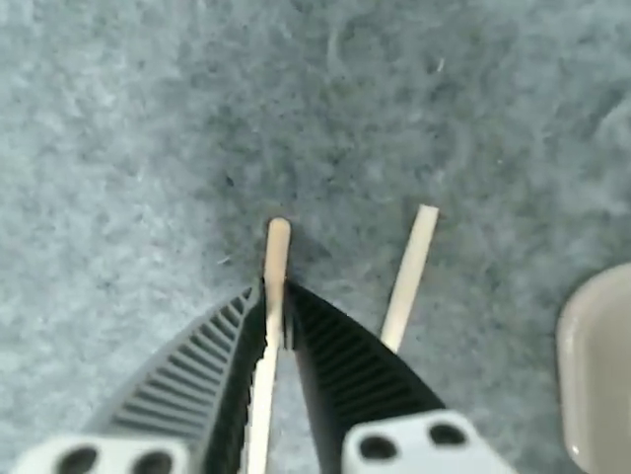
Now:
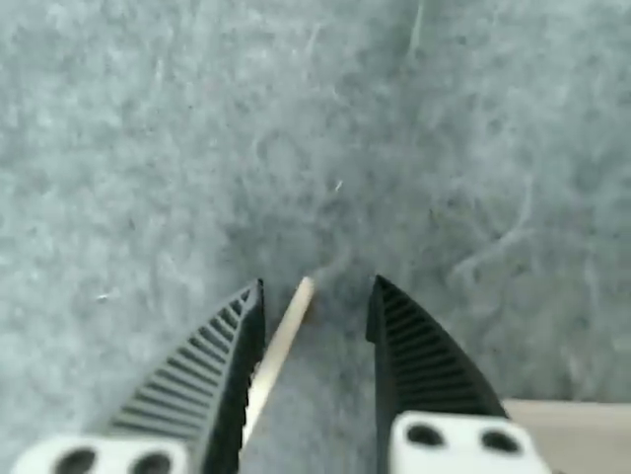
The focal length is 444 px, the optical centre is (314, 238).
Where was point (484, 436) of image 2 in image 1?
on the gripper
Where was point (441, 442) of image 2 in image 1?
on the gripper
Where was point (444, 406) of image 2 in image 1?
on the gripper
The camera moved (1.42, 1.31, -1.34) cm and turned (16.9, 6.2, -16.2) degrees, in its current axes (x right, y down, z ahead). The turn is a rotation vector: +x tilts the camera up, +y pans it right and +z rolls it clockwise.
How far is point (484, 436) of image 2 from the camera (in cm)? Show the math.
Match in image 1: it moves with the camera, so can't triangulate
Depth by eye ≈ 7.5 cm
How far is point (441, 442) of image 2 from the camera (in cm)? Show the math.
Match in image 1: it moves with the camera, so can't triangulate
Depth by eye ≈ 7.3 cm
